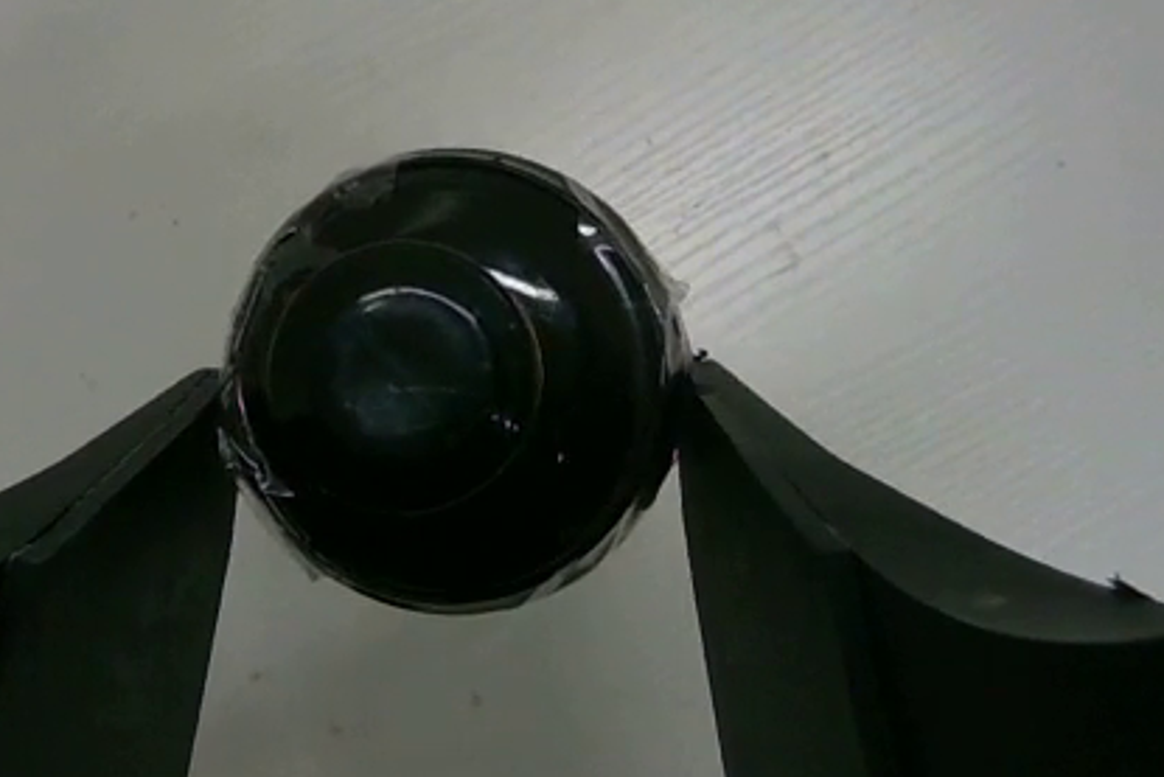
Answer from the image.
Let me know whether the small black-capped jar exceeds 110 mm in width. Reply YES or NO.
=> NO
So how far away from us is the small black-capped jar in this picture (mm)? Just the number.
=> 119
